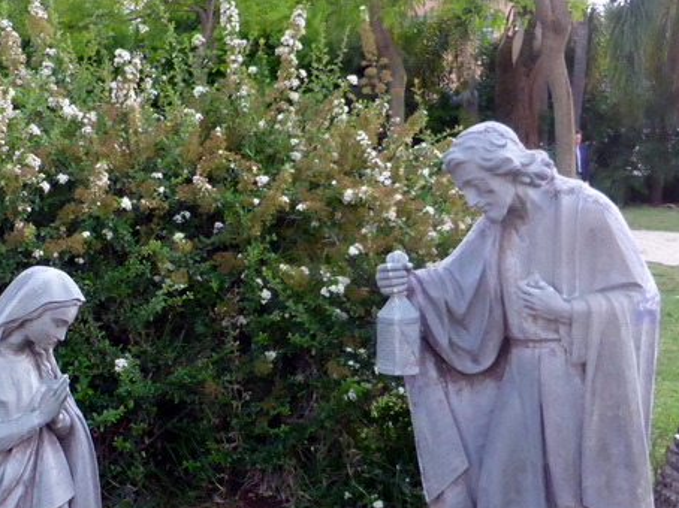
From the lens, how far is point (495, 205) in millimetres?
4062

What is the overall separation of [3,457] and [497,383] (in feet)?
6.26

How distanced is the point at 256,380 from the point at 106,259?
107 cm

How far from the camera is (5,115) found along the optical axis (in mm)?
5330

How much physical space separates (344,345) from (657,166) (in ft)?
70.1

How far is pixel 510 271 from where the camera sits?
409 cm

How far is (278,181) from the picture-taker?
5417mm

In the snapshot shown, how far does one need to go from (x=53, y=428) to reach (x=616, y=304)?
2133 mm

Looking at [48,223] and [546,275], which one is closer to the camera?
[546,275]

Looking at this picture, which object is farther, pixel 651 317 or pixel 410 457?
pixel 410 457

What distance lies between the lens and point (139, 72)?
606 cm

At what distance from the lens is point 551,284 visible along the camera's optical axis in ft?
13.3

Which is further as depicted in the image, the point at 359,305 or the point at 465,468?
the point at 359,305

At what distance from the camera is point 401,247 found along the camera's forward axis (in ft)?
19.1

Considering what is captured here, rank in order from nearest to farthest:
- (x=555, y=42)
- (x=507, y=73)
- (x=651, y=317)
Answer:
(x=651, y=317) → (x=555, y=42) → (x=507, y=73)

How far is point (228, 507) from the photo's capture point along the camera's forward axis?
6.17m

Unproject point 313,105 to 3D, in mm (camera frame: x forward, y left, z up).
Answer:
(6312, 157, 827)

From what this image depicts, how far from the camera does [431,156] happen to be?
21.9 ft

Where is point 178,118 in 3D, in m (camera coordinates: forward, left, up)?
(5.85, 0.85, 0.71)

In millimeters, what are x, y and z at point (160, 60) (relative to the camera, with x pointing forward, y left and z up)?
(6995, 1132, 1214)

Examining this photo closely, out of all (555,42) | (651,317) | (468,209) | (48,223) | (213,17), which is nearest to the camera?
(651,317)

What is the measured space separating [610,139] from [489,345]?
77.3 feet

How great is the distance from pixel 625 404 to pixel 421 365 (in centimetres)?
76
